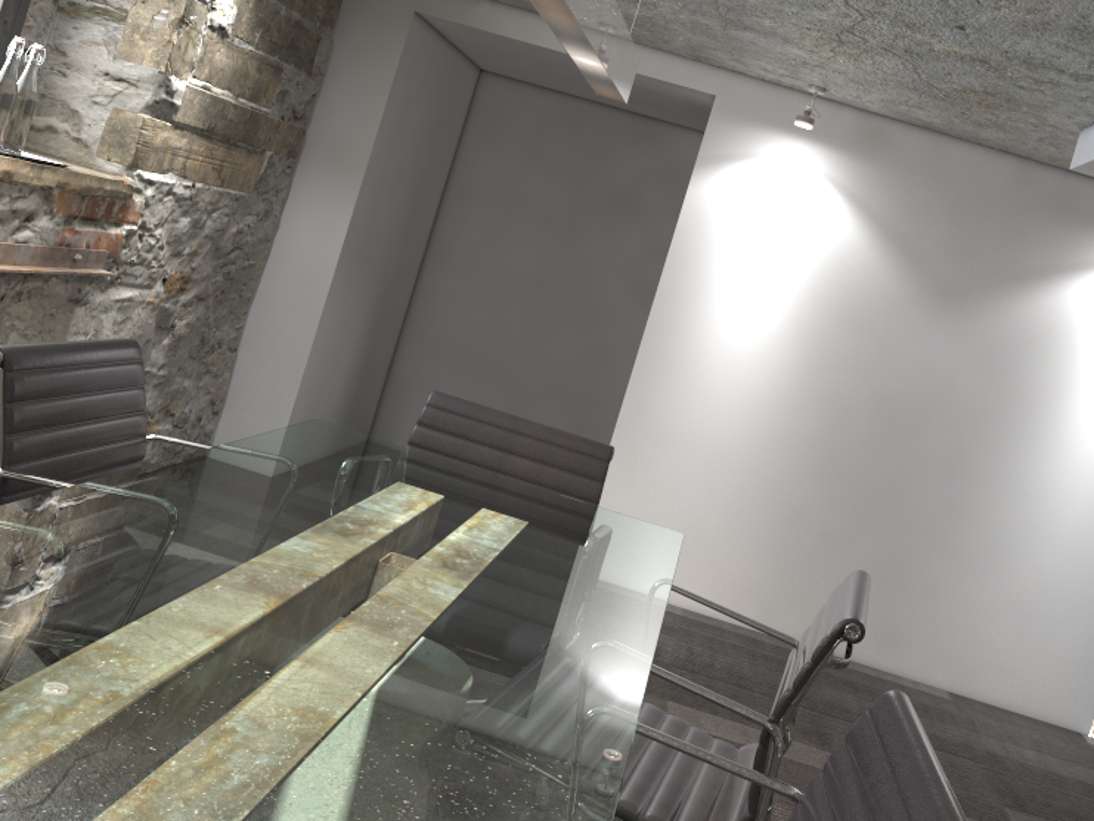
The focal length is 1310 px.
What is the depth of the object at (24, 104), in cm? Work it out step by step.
Edges: (38, 43), (14, 150)
Actual size ~ 29.4 cm
Size in pixels = sqrt((38 - 14)**2 + (150 - 43)**2) = 110 px
Depth = focal length * actual size / size in pixels = 1310 * 29.4 / 110 = 350.1 cm
